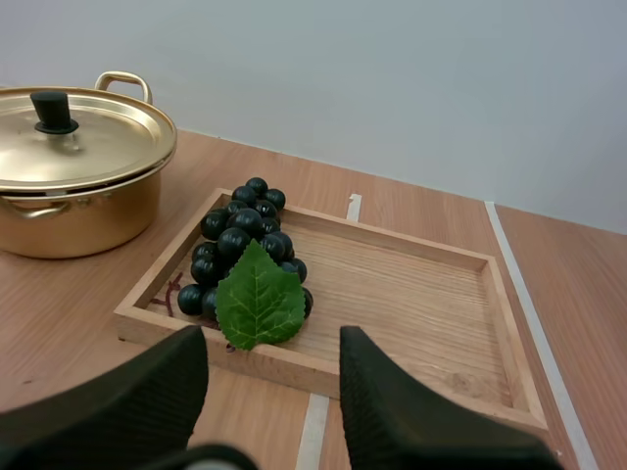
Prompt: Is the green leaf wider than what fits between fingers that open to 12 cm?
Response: no

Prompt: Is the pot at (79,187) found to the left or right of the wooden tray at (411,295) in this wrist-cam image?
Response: left

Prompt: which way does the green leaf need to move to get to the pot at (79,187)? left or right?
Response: left

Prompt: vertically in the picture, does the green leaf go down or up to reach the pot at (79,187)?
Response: up

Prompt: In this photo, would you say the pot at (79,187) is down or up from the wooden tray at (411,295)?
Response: up

